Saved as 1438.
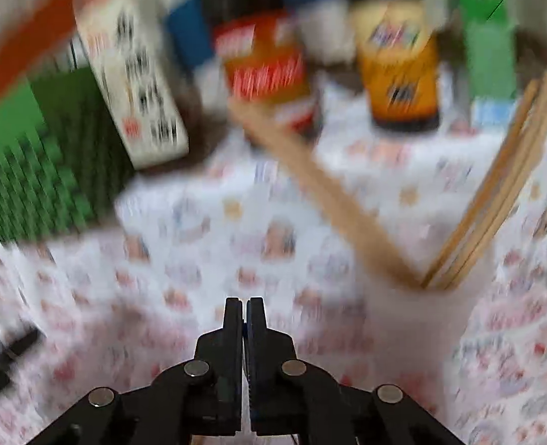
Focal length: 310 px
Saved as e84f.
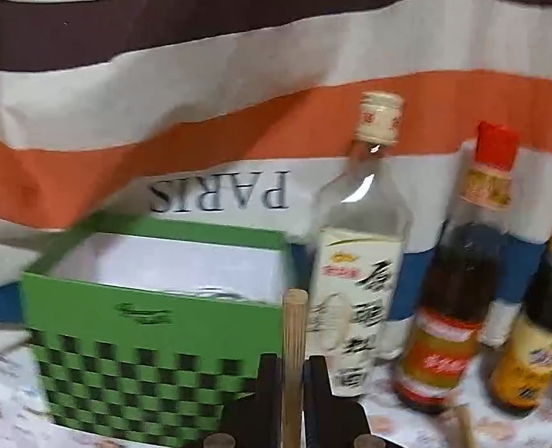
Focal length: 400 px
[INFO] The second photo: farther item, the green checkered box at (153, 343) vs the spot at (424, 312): spot at (424, 312)
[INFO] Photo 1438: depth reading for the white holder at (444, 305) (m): 0.144
